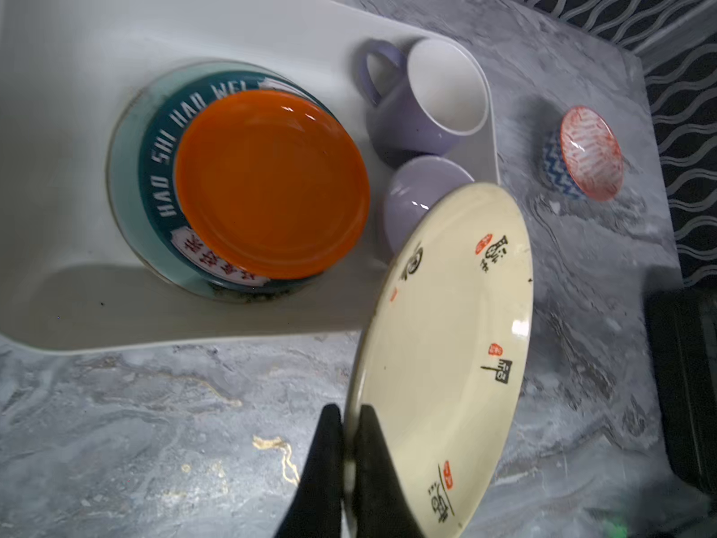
Q: the spot at pixel column 314, row 281 vs the lettered dark-green-rimmed plate at column 156, row 154, which is further away
(A) the lettered dark-green-rimmed plate at column 156, row 154 (B) the spot at pixel column 314, row 281
A: (B) the spot at pixel column 314, row 281
Q: Tell me which of the orange plate at column 270, row 184 and the spot at pixel column 579, row 345 is more distant from the lens.
(A) the orange plate at column 270, row 184 (B) the spot at pixel column 579, row 345
A: (B) the spot at pixel column 579, row 345
Q: So is the spot at pixel column 178, row 124 further from the camera than 40 cm, would you say?
(A) No (B) Yes
A: (A) No
Q: The spot at pixel column 301, row 342 vs the spot at pixel column 192, row 178, which is nearer the lens?
(A) the spot at pixel column 192, row 178 (B) the spot at pixel column 301, row 342
A: (A) the spot at pixel column 192, row 178
Q: From the camera, how far is the spot at pixel column 177, row 354?
(A) 24 cm (B) 38 cm
A: (A) 24 cm
Q: Compute the depth of the spot at pixel column 236, row 81 in camera coordinates.
(A) 38 cm (B) 25 cm
A: (B) 25 cm
